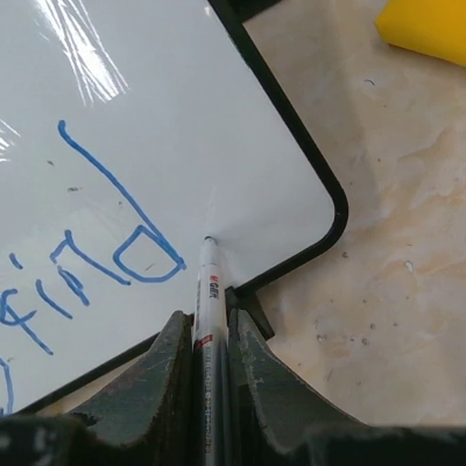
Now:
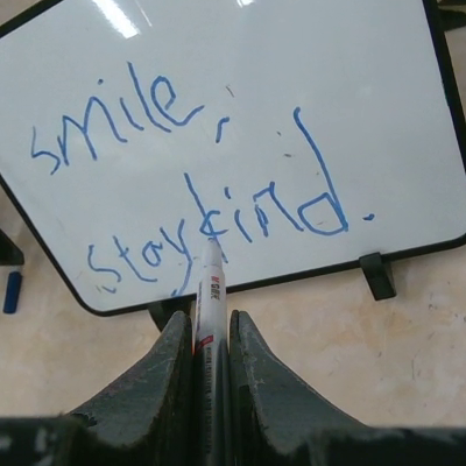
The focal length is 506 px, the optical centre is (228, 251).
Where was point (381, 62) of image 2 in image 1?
[144, 33]
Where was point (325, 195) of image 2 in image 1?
[140, 229]
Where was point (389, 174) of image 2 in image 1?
[208, 180]
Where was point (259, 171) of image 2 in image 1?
[44, 221]
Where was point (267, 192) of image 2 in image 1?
[66, 246]
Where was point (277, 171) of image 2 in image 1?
[68, 215]
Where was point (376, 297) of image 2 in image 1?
hidden
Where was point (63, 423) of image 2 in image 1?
on the gripper
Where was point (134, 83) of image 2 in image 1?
out of view
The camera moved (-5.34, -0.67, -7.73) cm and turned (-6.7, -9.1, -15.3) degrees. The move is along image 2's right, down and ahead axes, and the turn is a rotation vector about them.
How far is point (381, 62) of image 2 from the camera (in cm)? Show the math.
Match in image 1: (144, 33)
Lens distortion: small
With the camera's turn undone = (144, 33) rotated by (6.7, 9.1, 15.3) degrees = (293, -44)
Disparity in y = -44 − 62 = -106 px
Pixels from centre = -44 − 251 = -295 px
Depth = (focal length × move down − pixels from centre × move ahead) ÷ disparity = (506 × (-0.67) − (-295) × (-7.73)) ÷ (-106) = (-339.02 − 2280.35) ÷ (-106) = -2619.37 ÷ (-106) = 24.7 cm
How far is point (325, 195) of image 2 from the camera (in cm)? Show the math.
Match in image 1: (140, 229)
Lens distortion: small
With the camera's turn undone = (140, 229) rotated by (6.7, 9.1, 15.3) degrees = (237, 159)
Disparity in x = 237 − 325 = -88 px
Pixels from centre = 237 − 228 = 9 px
Depth = (focal length × move right − pixels from centre × move ahead) ÷ disparity = (506 × (-5.34) − 9 × (-7.73)) ÷ (-88) = (-2702.04 − (-69.57)) ÷ (-88) = -2632.47 ÷ (-88) = 29.9 cm
